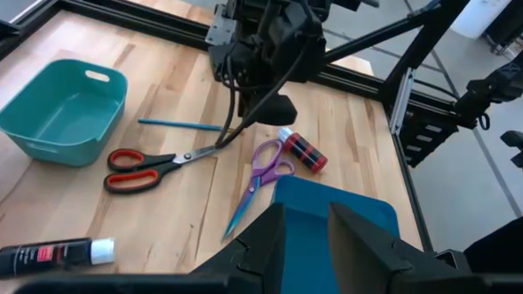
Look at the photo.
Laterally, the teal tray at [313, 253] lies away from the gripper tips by 3.5cm to the right.
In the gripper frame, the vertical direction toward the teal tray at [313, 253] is down.
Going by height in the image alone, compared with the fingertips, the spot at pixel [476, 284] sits lower.
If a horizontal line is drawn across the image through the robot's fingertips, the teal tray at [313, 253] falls below it.
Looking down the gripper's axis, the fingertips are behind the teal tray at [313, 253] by 24.9cm.
